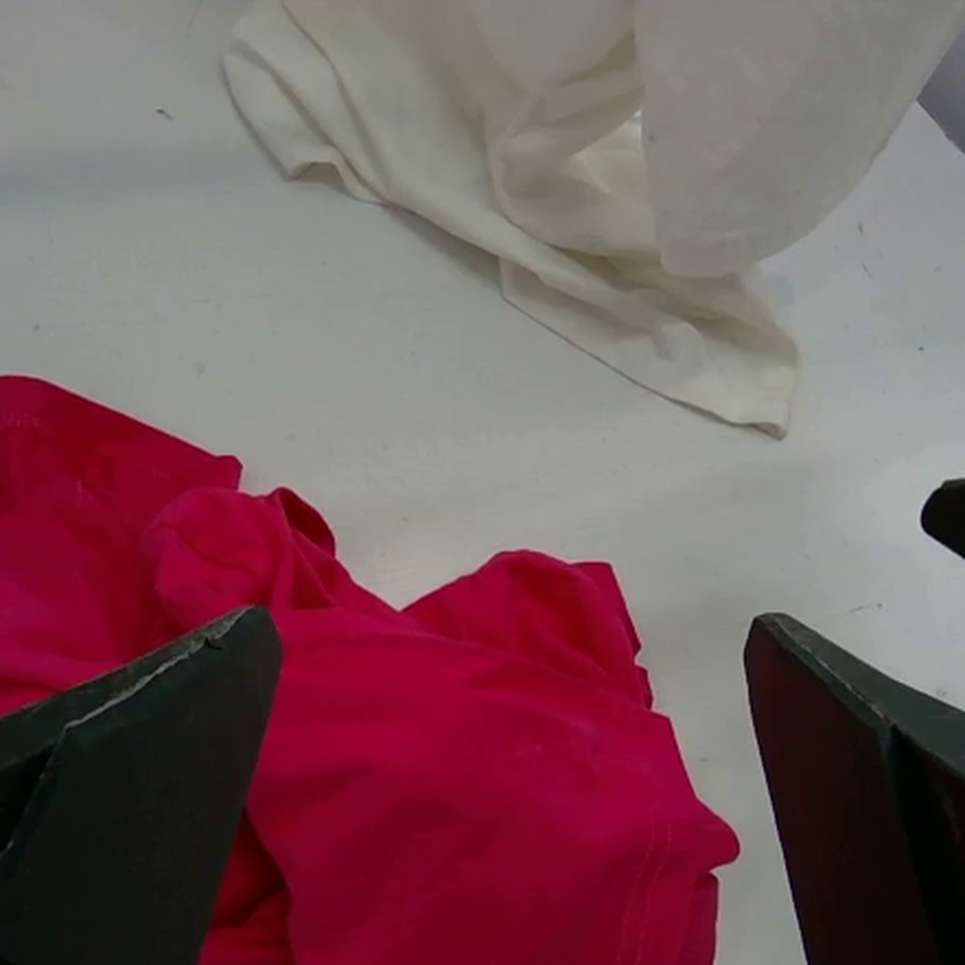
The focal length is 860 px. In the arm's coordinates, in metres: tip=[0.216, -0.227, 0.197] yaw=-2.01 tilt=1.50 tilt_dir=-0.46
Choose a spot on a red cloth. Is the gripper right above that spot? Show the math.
Red cloth: pixel (480, 847)
Going straight down, the gripper lands at: (419, 782)
Gap right in the image ≈ 0.017 m
Gap up in the image ≈ -0.014 m
Image right, in the arm's axes = (cos(yaw), sin(yaw)) = (cos(-2.01), sin(-2.01)) = (-0.425, -0.905)
Image up, in the arm's axes = (-sin(yaw), cos(yaw)) = (0.905, -0.425)
Move = gap right × image right + gap up × image up = 0.017 × (-0.425, -0.905) + (-0.014) × (0.905, -0.425) = (-0.020, -0.009) m
New position = tip + move = (0.216, -0.227) + (-0.020, -0.009) = (0.196, -0.236) m
Distance to move = √((-0.020)² + (-0.009)²) = 0.022 m
Lined up (within 0.02 m)? 0.022 ≥ 0.02, so no
